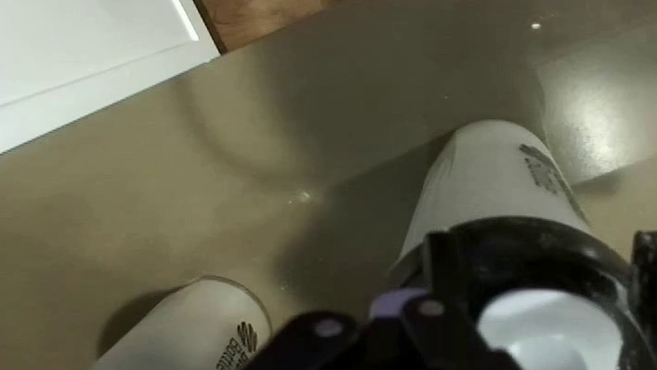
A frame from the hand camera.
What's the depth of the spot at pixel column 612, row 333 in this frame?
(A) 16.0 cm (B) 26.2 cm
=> A
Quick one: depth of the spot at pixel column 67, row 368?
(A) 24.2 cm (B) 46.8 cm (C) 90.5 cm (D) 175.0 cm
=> B
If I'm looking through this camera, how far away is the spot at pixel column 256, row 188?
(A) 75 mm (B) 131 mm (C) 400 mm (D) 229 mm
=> C
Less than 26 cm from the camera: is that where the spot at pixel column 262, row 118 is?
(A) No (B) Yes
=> A
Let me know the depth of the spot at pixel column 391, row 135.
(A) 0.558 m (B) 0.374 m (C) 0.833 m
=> B
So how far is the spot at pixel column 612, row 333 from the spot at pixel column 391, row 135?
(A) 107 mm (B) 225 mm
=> B
